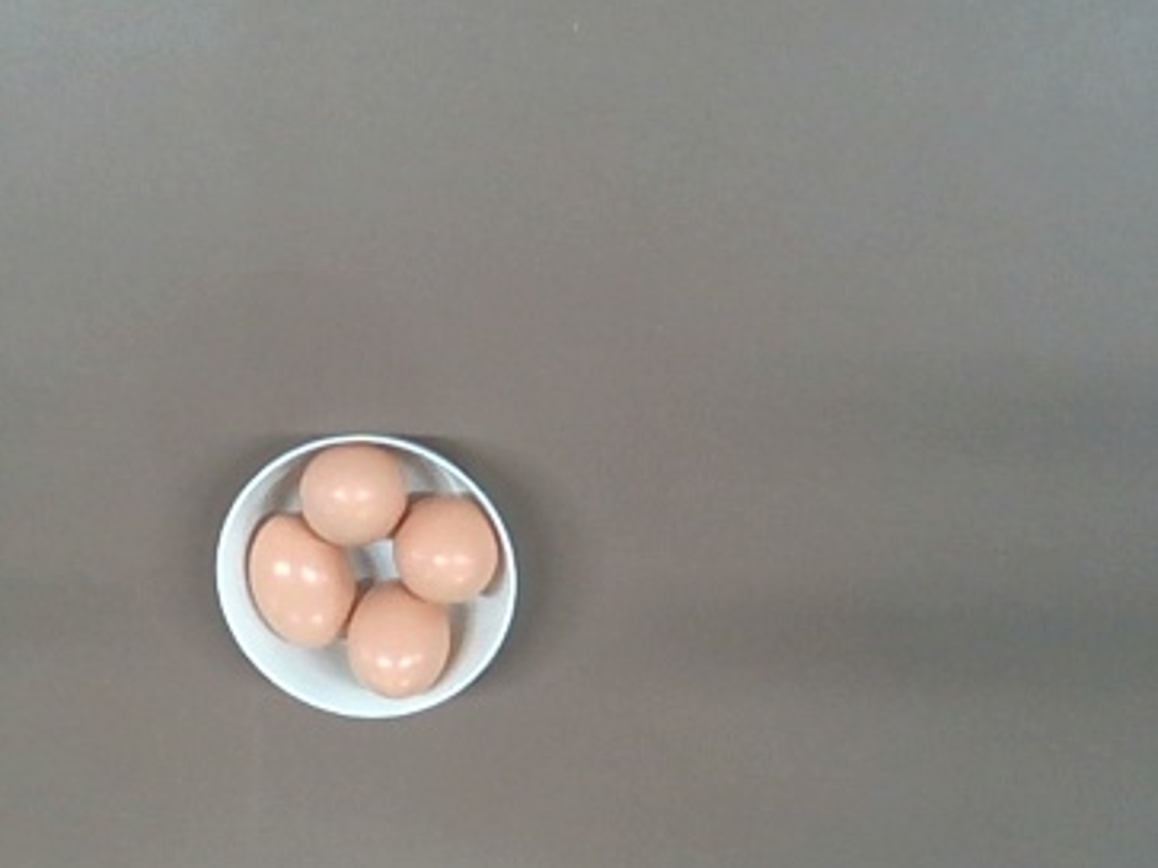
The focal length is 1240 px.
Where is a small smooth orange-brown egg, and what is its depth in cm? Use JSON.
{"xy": [352, 489], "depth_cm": 47.1}
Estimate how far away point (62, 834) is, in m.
0.597
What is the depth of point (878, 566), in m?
0.516
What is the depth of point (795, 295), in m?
0.483
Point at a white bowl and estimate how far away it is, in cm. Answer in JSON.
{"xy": [317, 674], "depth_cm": 51.6}
